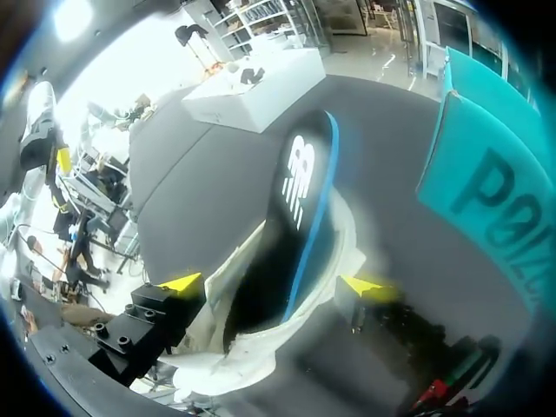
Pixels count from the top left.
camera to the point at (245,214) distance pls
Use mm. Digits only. 283
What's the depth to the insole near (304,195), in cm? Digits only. 11
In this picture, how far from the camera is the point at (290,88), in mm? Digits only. 354
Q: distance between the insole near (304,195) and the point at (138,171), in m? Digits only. 0.80
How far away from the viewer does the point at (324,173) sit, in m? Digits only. 0.10
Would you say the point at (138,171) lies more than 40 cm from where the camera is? Yes
